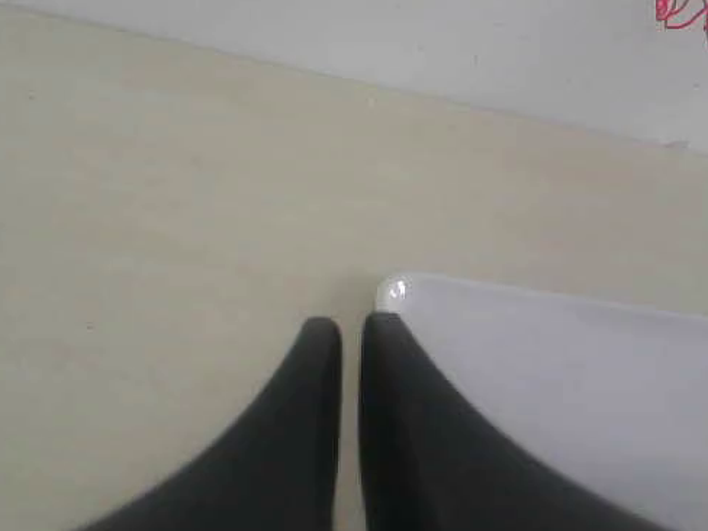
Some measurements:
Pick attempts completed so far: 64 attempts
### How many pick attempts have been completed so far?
64 attempts

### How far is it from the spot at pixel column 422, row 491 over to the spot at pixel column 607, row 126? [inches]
Approximately 27.5 inches.

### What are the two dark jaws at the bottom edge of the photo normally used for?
gripping and picking up objects

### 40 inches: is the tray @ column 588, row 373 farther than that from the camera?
no

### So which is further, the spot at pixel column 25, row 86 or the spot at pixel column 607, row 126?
Probably the spot at pixel column 607, row 126.

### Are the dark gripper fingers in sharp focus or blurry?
The dark gripper fingers look blurry.

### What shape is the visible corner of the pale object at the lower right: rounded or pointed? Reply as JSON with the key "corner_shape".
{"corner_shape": "rounded"}

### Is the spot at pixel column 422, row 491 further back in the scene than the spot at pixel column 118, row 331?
no

